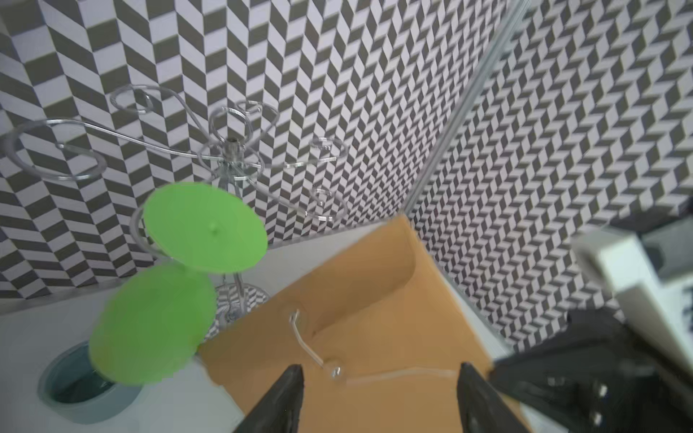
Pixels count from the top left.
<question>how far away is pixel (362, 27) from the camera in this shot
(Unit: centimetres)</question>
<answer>Looks like 39.1cm.</answer>
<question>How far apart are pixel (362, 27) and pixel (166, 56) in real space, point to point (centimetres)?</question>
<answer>I get 27.9cm.</answer>
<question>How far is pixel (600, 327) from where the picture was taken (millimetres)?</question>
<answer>Around 170mm.</answer>
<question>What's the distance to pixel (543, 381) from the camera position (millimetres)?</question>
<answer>It's about 174mm away.</answer>
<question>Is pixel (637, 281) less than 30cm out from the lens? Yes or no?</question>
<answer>Yes.</answer>
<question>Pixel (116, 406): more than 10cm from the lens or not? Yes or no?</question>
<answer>Yes.</answer>
